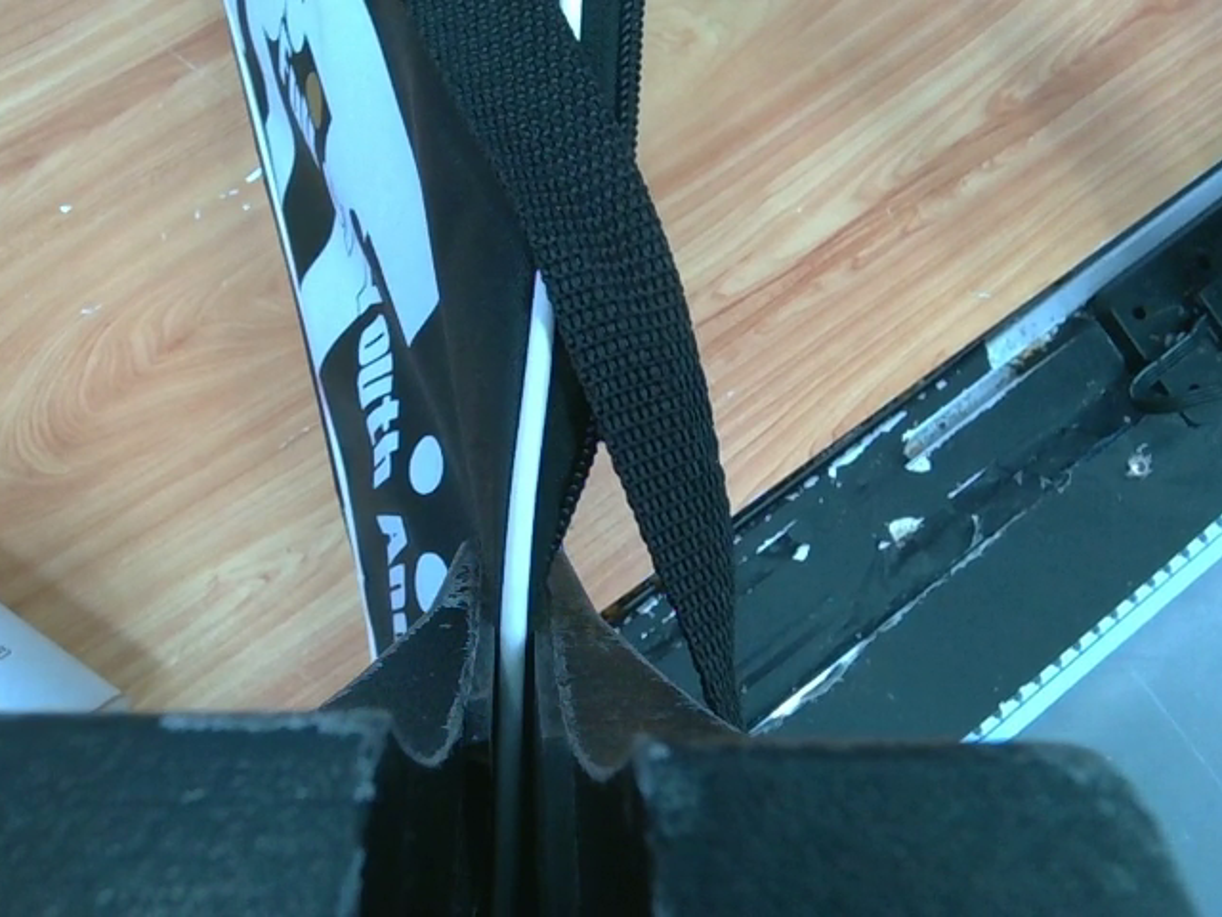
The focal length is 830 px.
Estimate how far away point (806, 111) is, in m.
0.343
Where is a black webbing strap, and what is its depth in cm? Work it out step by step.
Location: (501, 42)
Edge pixels: (574, 363), (688, 314)
Apparent size = sqrt((688 - 574)^2 + (363 - 314)^2) = 124 px
True size ≈ 1.7 cm
Distance from the camera = focal length * true size / apparent size = 830 * 1.7 / 124 = 11.4 cm
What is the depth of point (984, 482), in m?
0.334
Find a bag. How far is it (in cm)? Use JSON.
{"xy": [484, 276], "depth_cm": 11.6}
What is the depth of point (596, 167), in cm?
10.7
